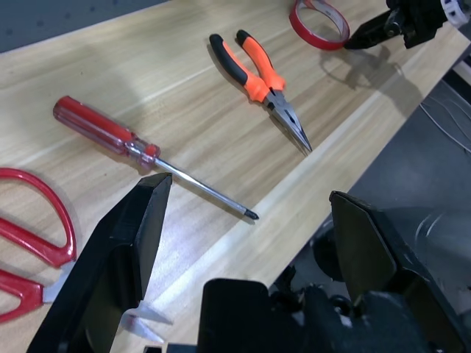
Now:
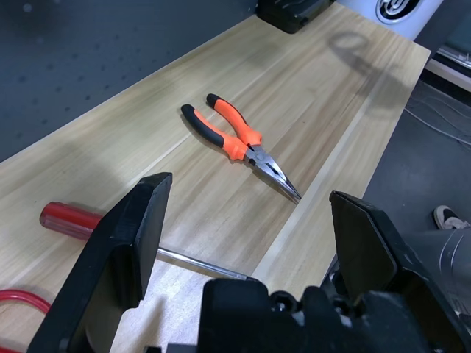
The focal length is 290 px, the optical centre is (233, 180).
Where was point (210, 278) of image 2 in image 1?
[210, 203]
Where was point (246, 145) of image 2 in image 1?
[269, 88]
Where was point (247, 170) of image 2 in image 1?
[264, 113]
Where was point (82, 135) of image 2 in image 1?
[104, 41]
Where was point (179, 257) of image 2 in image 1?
[185, 177]
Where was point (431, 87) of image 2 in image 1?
[453, 91]
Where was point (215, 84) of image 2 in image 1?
[248, 22]
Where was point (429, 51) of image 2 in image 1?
[470, 41]
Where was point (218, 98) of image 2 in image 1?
[248, 36]
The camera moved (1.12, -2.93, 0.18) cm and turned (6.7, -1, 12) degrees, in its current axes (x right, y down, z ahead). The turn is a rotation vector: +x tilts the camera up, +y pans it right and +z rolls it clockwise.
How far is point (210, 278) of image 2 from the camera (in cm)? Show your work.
Same point in image 1: (210, 203)
Lens distortion: small
Without the rotation = (210, 203) rotated by (-6.7, 1, -12) degrees = (224, 241)
Parallax in y = 241 - 278 = -37 px
Pixels from centre = 241 - 180 = 61 px
Depth = (focal length * move down - pixels from centre * move ahead) / parallax = (290 * (-2.93) - 61 * 0.18) / (-37) = (-849.7 - 10.98) / (-37) = -860.68 / (-37) = 23.3 cm
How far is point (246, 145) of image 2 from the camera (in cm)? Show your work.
Same point in image 1: (269, 88)
Lens distortion: small
Without the rotation = (269, 88) rotated by (-6.7, 1, -12) degrees = (257, 118)
Parallax in y = 118 - 145 = -27 px
Pixels from centre = 118 - 180 = -62 px
Depth = (focal length * move down - pixels from centre * move ahead) / parallax = (290 * (-2.93) - (-62) * 0.18) / (-27) = (-849.7 - (-11.16)) / (-27) = -838.54 / (-27) = 31.1 cm
